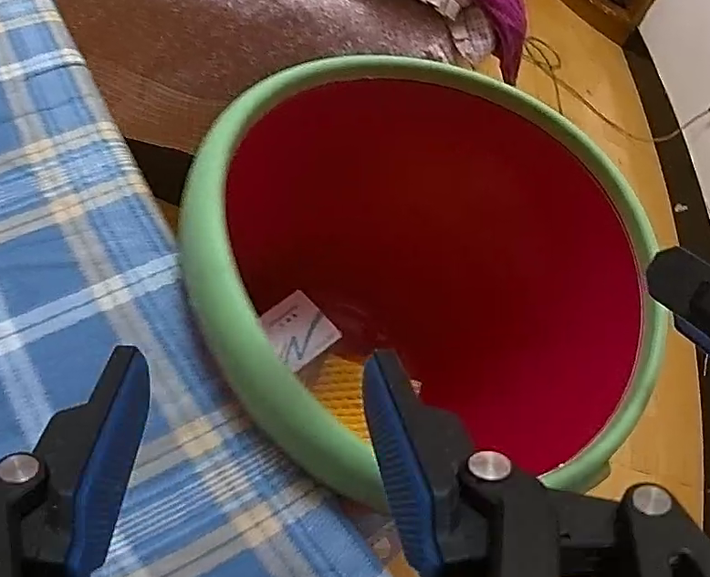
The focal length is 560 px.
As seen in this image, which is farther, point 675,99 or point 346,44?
point 675,99

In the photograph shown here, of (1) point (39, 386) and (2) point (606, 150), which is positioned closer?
(1) point (39, 386)

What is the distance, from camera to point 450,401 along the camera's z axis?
0.425m

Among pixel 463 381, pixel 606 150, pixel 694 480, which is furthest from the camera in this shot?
pixel 606 150

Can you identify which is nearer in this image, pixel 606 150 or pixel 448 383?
pixel 448 383

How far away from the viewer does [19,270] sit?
194 millimetres

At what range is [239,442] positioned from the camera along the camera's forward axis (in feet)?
0.636

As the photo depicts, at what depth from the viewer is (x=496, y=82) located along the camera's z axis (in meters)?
0.310

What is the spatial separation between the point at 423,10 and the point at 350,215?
0.330 metres

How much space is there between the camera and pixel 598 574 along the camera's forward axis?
75 millimetres

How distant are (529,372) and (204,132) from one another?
512mm

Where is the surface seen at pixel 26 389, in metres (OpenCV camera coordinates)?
(-0.115, 0.039, 0.173)

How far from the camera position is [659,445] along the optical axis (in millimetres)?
998

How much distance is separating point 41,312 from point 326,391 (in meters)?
0.246

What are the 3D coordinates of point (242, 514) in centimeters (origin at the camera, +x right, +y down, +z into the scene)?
(-3.6, 7.9, 18.1)

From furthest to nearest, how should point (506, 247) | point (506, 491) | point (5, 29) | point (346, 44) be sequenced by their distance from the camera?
point (346, 44), point (506, 247), point (5, 29), point (506, 491)

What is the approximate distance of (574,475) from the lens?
0.212 meters

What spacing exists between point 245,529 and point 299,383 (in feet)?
0.182

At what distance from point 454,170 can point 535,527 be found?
0.989ft

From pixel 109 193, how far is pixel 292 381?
0.122 metres

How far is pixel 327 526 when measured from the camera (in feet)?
0.621

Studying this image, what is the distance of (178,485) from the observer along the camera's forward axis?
17.8cm

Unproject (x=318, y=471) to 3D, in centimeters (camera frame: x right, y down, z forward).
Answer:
(-1.1, 6.4, 18.7)
